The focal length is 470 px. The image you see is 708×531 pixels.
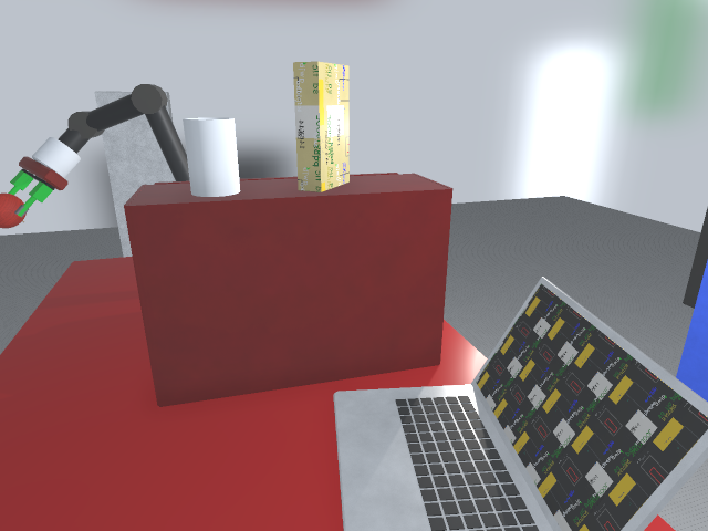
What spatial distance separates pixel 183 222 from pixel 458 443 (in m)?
0.463

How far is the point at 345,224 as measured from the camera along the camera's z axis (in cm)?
68.1

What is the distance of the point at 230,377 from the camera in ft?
2.343

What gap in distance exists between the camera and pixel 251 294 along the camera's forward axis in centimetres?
67.9

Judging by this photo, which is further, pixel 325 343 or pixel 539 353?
pixel 325 343

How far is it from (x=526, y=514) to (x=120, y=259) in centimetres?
122.9

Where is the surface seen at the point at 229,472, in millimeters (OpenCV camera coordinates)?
(-154, 256, 577)

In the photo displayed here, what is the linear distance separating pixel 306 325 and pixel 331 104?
0.329 m

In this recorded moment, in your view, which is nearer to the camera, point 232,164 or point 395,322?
point 232,164

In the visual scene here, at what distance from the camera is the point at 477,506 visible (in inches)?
20.26

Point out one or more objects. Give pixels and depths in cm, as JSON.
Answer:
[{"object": "box", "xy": [322, 125], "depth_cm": 65.5}, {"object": "mug", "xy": [211, 156], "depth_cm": 63.3}, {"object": "laptop", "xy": [524, 436], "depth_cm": 58.0}]

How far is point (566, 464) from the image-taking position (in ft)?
1.657

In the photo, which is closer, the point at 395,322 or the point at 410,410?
the point at 410,410

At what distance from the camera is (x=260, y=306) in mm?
689

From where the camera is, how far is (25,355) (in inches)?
33.06

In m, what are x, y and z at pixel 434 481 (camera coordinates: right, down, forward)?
(0.094, 0.253, 0.549)

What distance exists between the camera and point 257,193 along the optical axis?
0.677 metres

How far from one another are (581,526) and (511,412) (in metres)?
0.174
